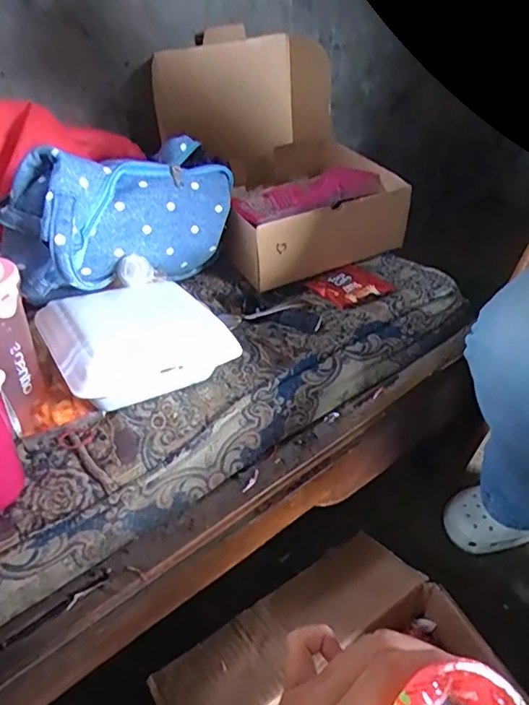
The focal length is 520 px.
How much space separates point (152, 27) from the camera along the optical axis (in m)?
0.855

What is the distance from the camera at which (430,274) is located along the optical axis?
762 mm

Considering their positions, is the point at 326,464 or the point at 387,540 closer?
the point at 326,464

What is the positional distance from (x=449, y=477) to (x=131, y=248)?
2.050ft

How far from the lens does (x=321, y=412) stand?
613 mm

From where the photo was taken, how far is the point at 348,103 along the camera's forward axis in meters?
1.197

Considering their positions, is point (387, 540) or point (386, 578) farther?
point (387, 540)

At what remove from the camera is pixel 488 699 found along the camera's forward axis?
8.31 inches

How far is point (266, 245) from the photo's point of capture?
27.74 inches

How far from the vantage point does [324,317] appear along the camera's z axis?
0.684m

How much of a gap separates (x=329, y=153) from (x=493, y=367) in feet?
1.967

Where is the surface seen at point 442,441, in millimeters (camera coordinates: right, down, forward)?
(282, 141, 823)

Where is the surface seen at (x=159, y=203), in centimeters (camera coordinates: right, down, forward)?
(-13.6, -19.3, 67.2)

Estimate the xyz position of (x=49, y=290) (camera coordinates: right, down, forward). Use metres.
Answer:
(-0.255, -0.073, 0.616)

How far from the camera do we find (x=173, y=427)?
544 mm

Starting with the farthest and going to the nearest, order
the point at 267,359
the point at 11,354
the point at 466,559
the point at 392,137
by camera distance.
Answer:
1. the point at 392,137
2. the point at 466,559
3. the point at 267,359
4. the point at 11,354

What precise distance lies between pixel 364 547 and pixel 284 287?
38.0cm

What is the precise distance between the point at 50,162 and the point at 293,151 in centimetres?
49.4

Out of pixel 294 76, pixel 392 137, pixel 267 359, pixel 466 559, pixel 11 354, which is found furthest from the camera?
pixel 392 137

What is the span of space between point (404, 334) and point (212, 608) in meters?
0.471

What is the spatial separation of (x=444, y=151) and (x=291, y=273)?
97.3cm

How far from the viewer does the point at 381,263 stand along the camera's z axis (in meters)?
0.806

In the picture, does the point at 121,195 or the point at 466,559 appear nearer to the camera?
the point at 121,195
